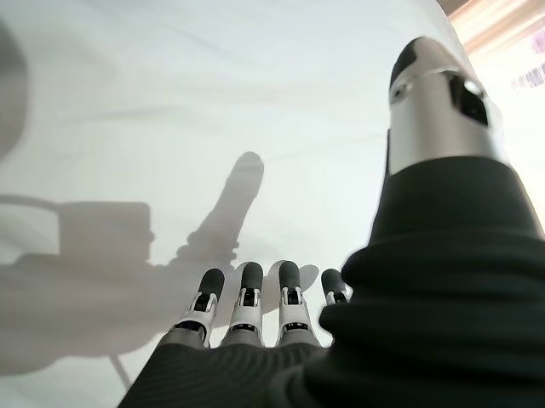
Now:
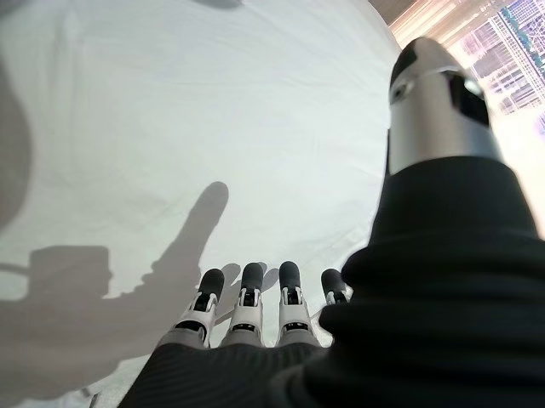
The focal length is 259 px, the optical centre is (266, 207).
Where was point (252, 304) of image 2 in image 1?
on the gripper
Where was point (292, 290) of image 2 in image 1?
on the gripper
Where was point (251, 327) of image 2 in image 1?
on the gripper
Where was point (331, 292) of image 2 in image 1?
on the gripper
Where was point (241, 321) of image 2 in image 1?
on the gripper
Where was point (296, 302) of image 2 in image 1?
on the gripper
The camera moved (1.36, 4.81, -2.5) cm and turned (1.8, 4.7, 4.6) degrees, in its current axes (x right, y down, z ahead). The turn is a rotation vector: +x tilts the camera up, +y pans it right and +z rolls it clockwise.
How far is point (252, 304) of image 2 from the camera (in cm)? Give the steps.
In image 1: it moves with the camera, so can't triangulate
Estimated depth ≈ 11.2 cm
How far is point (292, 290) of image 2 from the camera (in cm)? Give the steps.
In image 1: it moves with the camera, so can't triangulate
Estimated depth ≈ 12.7 cm
